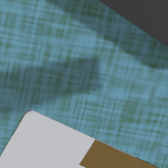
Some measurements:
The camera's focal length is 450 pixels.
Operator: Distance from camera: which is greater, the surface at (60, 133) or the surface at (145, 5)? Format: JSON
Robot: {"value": "surface at (60, 133)"}
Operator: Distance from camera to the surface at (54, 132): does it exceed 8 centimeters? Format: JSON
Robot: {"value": true}
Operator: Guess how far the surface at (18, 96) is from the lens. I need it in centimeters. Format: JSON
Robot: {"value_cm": 19.1}
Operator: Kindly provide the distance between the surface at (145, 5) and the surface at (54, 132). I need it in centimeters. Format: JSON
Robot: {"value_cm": 8.6}
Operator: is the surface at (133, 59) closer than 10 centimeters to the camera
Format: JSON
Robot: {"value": false}
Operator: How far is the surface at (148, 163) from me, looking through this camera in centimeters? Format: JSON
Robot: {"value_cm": 21.2}
